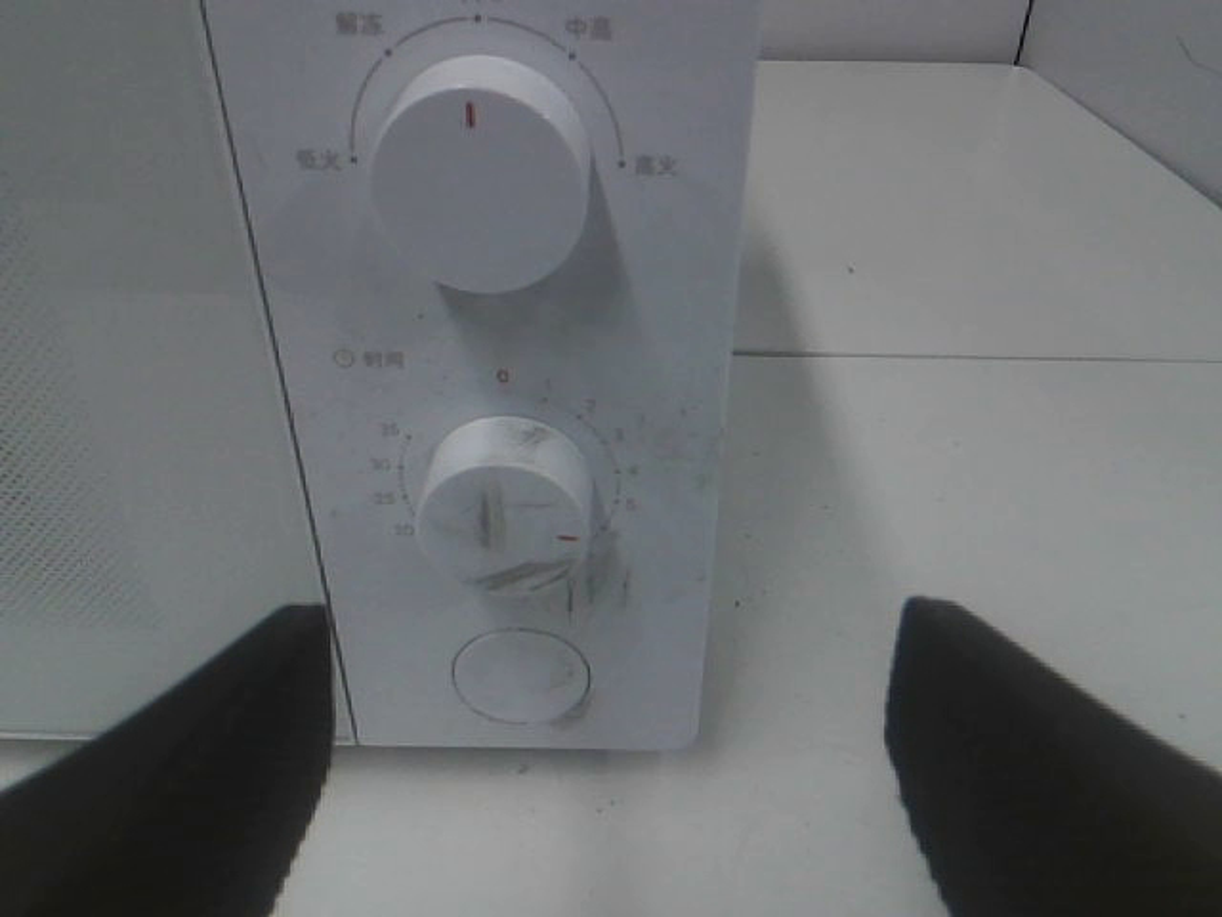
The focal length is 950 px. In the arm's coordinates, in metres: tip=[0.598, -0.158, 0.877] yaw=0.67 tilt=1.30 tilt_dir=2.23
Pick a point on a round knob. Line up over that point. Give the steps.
Round knob: pixel (482, 157)
Spot straight below the gripper: below the picture
Error right in the picture ≈ -0.023 m
Error up in the picture ≈ 0.073 m
Picture right, in the arm's axes = (cos(yaw), sin(yaw)) = (cos(0.67), sin(0.67)) = (0.784, 0.621)
Picture up, in the arm's axes = (-sin(yaw), cos(yaw)) = (-0.621, 0.784)
Move = error right · picture right + error up · picture up = -0.023 · (0.784, 0.621) + 0.073 · (-0.621, 0.784) = (-0.063, 0.043) m
Goal = tip + move = (0.598, -0.158) + (-0.063, 0.043) = (0.535, -0.115) m
Length of the move = √((-0.063)² + 0.043²) = 0.076 m
Lined up to begin with (within 0.02 m)? 0.076 ≥ 0.02, so no
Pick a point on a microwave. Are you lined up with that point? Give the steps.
Microwave: pixel (367, 281)
Spot straight below the gripper: below the picture
Error right in the picture ≈ -0.047 m
Error up in the picture ≈ 0.088 m
Picture right, in the arm's axes = (cos(yaw), sin(yaw)) = (cos(0.67), sin(0.67)) = (0.784, 0.621)
Picture up, in the arm's axes = (-sin(yaw), cos(yaw)) = (-0.621, 0.784)
Move = error right · picture right + error up · picture up = -0.047 · (0.784, 0.621) + 0.088 · (-0.621, 0.784) = (-0.091, 0.040) m
Goal = tip + move = (0.598, -0.158) + (-0.091, 0.040) = (0.507, -0.118) m
Length of the move = √((-0.091)² + 0.040²) = 0.099 m
Lined up (within 0.02 m)? 0.099 ≥ 0.02, so no
